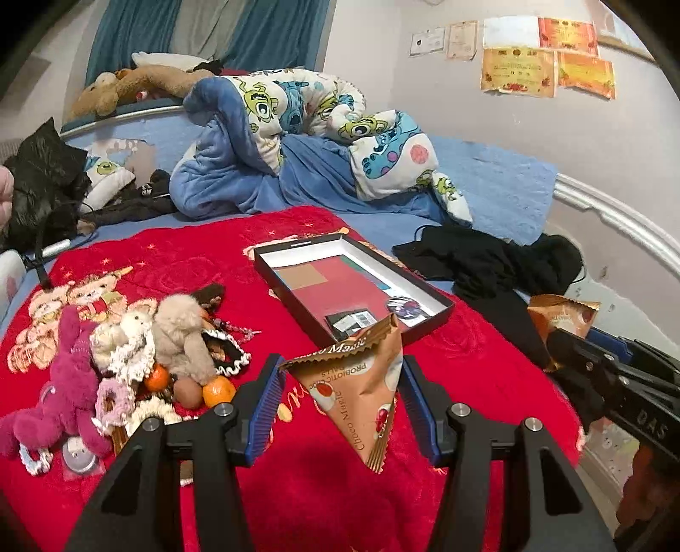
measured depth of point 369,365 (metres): 0.086
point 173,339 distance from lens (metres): 0.222
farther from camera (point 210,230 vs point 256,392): point 210,230
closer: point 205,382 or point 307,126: point 205,382
